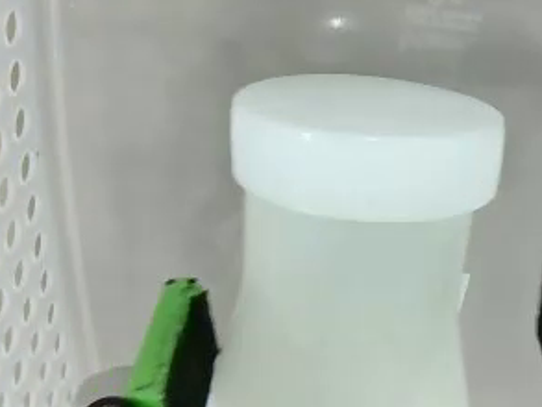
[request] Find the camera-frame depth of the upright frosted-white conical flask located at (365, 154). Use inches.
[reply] I'd say 4.4 inches.
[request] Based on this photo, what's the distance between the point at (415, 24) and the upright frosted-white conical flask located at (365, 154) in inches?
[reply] roughly 1.9 inches
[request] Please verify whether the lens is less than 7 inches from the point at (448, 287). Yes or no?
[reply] Yes
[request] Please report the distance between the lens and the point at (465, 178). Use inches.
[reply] About 4.6 inches.
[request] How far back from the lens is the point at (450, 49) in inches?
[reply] The depth is 5.8 inches.
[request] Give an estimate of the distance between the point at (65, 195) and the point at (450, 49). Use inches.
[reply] roughly 4.2 inches
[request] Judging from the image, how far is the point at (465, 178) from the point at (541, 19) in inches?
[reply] 2.0 inches
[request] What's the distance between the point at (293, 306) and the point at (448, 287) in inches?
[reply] Around 1.2 inches.
